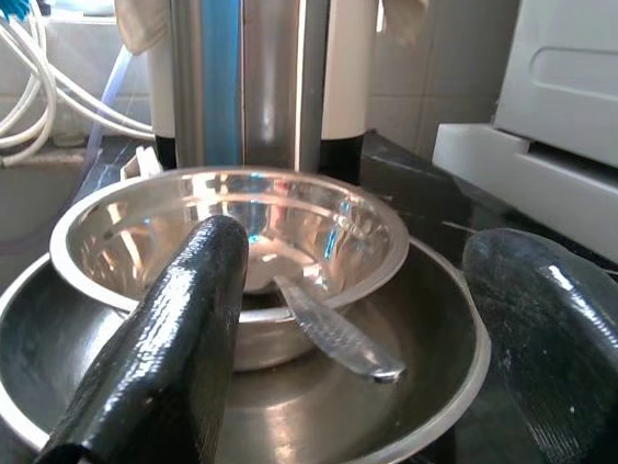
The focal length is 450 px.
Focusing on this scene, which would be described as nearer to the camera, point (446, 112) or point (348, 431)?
point (348, 431)

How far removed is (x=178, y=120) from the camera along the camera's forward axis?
1.025 feet

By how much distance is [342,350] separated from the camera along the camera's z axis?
0.129m

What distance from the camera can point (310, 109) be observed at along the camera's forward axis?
30.6 centimetres

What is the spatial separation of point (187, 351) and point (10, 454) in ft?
0.420

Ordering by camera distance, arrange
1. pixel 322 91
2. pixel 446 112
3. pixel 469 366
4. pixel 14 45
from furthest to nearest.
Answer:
pixel 446 112, pixel 14 45, pixel 322 91, pixel 469 366

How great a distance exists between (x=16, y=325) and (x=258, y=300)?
0.098 m

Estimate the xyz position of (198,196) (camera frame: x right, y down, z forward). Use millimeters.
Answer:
(-60, -19, 236)

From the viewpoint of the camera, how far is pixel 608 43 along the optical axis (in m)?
0.342

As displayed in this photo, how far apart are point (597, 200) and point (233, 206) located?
0.290m

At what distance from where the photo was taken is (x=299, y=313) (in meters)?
0.146

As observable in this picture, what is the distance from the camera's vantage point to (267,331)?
16.1 cm

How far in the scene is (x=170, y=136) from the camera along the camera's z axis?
39.3 centimetres

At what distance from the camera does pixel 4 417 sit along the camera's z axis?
111 millimetres

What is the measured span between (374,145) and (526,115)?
0.159m

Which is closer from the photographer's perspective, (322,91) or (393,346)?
(393,346)

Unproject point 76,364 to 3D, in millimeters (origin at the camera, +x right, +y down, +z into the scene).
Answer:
(-89, 50, 163)

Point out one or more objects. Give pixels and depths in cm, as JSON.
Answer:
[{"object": "utensil", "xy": [333, 331], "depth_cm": 13.6}]
